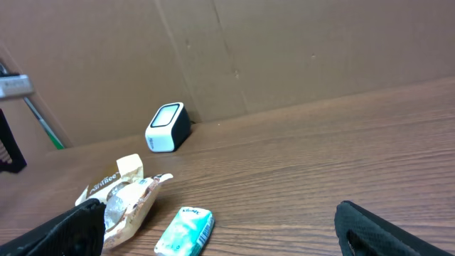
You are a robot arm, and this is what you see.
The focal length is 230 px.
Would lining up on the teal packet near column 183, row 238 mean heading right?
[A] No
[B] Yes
[A] No
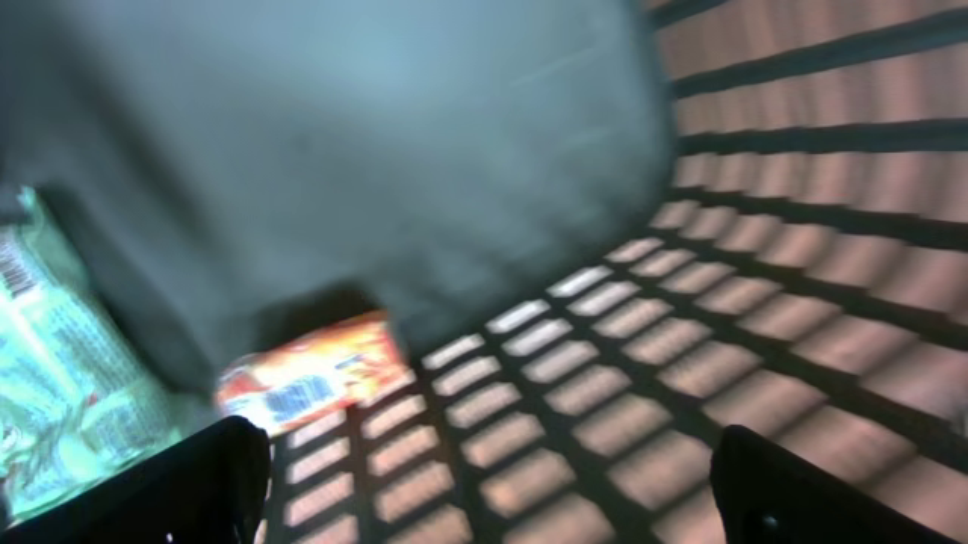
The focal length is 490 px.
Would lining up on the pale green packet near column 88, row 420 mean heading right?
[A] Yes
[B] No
[B] No
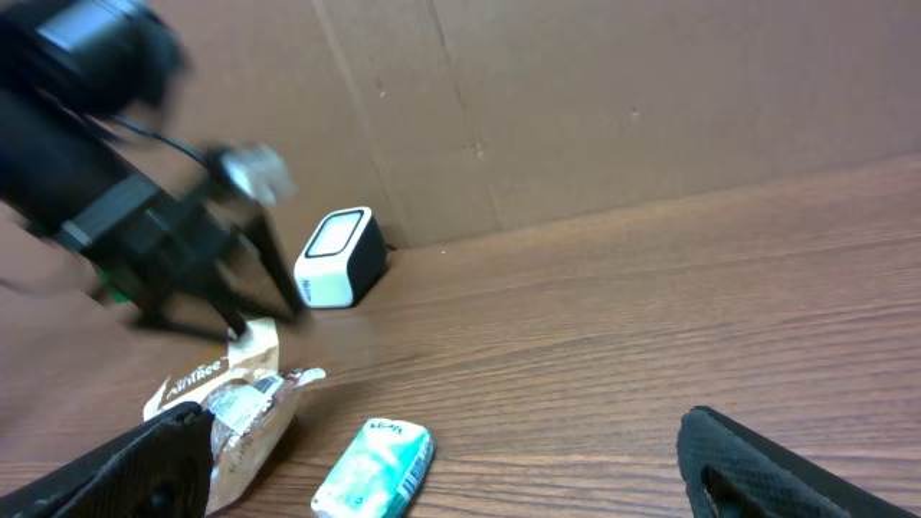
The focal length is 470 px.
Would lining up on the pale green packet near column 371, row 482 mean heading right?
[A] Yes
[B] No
[B] No
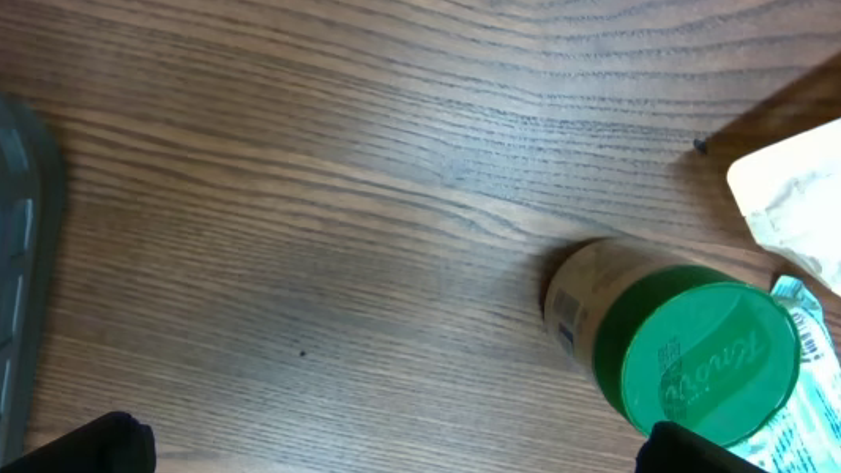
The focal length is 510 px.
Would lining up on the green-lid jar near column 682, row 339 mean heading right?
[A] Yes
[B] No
[A] Yes
